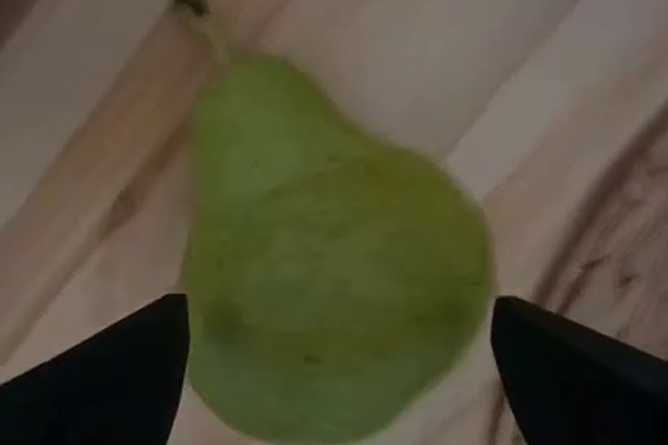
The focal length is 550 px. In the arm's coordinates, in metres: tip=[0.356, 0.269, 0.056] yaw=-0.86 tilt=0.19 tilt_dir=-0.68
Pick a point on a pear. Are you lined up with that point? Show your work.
Pear: at (332, 260)
Spot straight below the gripper: (351, 325)
Offset right in the picture ~ -0.004 m
Offset up in the picture ~ 0.012 m
Picture right, in the arm's axes = (cos(yaw), sin(yaw)) = (cos(-0.86), sin(-0.86)) = (0.652, -0.758)
Picture up, in the arm's axes = (-sin(yaw), cos(yaw)) = (0.758, 0.652)
Move = offset right * picture right + offset up * picture up = -0.004 * (0.652, -0.758) + 0.012 * (0.758, 0.652) = (0.006, 0.011) m
Goal = tip + move = (0.356, 0.269) + (0.006, 0.011) = (0.362, 0.280) m
Length of the move = sqrt(0.006**2 + 0.011**2) = 0.013 m
Lined up (within 0.02 m)? 0.013 < 0.02, so yes
